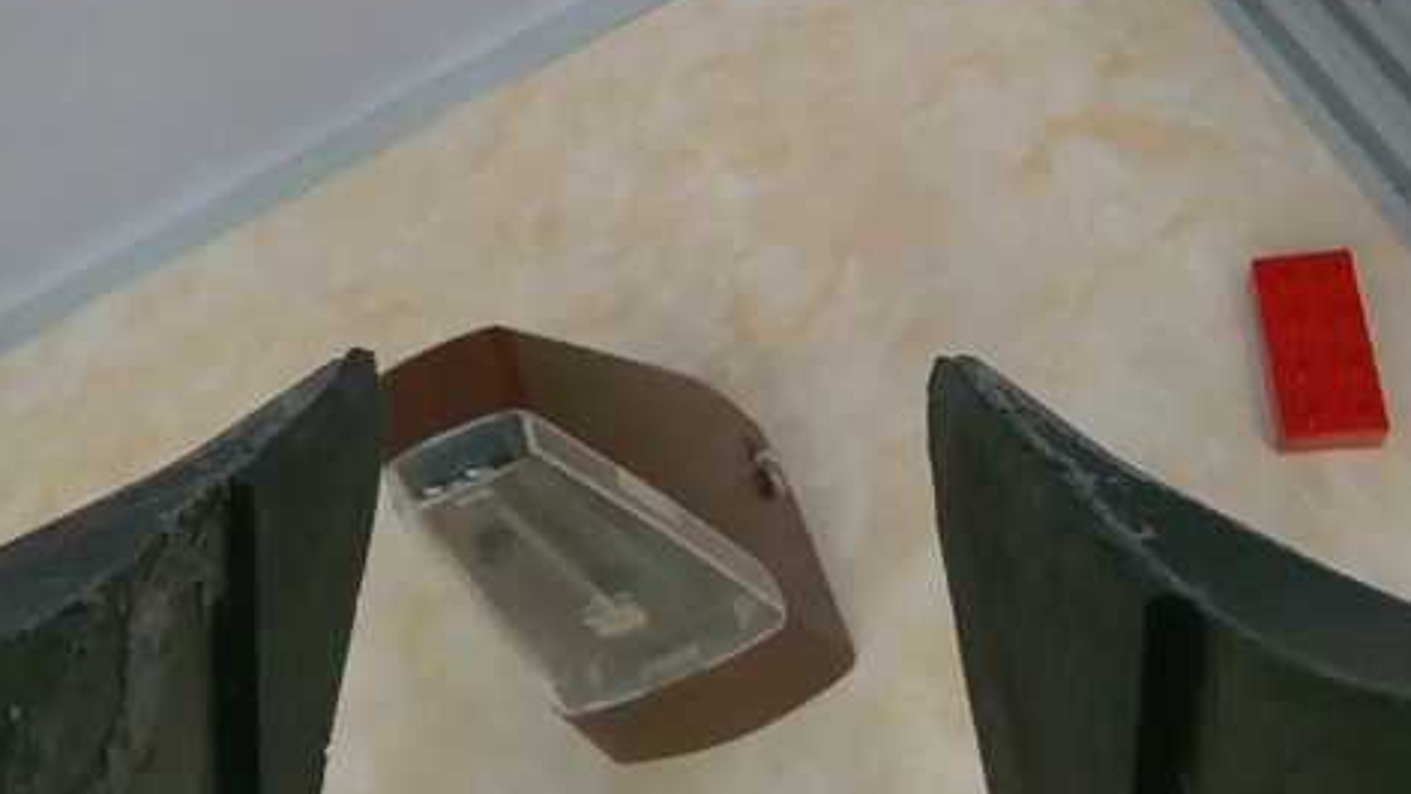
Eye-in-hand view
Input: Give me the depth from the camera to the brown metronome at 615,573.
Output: Looks like 34.8 centimetres.
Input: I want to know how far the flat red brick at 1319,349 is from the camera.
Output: I'd estimate 42.2 centimetres.
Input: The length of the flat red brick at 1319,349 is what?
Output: around 6.6 centimetres
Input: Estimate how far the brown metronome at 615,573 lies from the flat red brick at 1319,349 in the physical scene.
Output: Around 24.4 centimetres, point to point.
